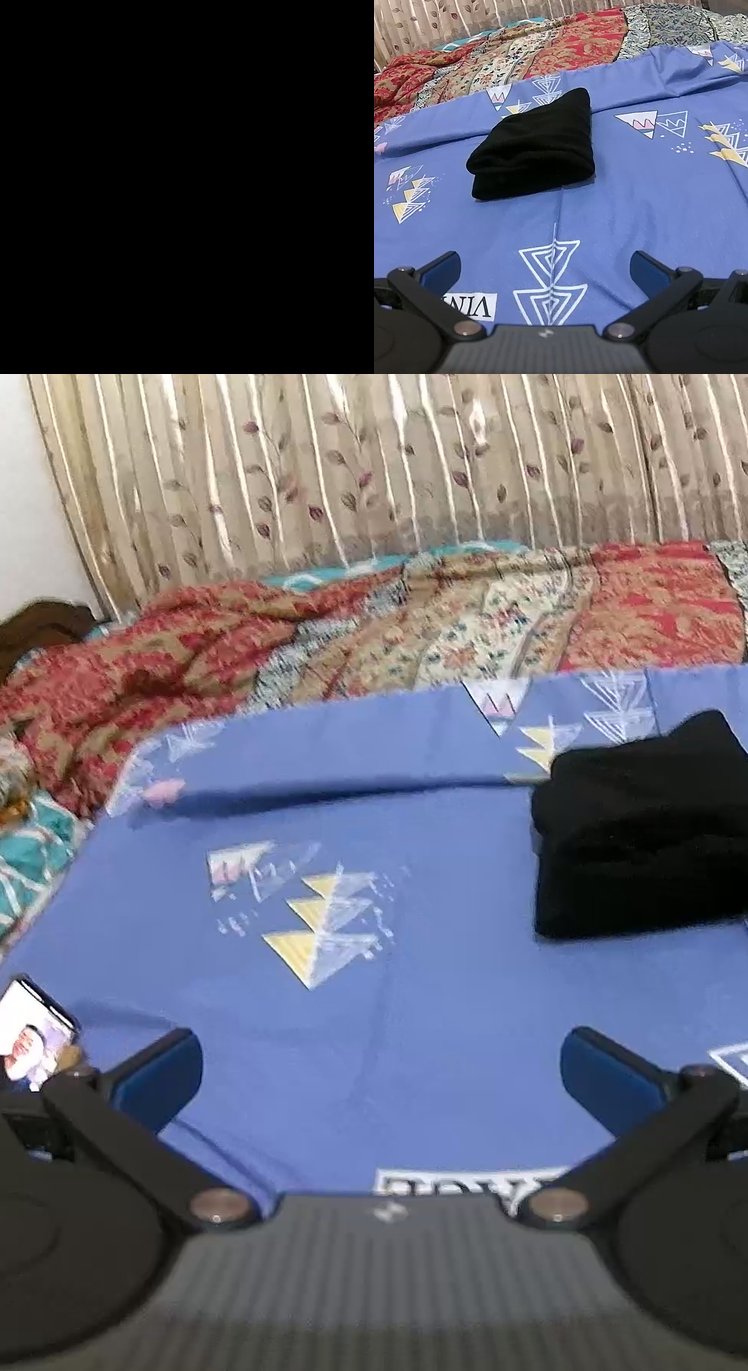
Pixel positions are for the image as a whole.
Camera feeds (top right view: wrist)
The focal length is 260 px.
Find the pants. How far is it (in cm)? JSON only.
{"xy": [534, 145], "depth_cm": 36.2}
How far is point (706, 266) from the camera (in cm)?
22.3
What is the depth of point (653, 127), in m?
0.429
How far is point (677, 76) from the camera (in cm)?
49.6
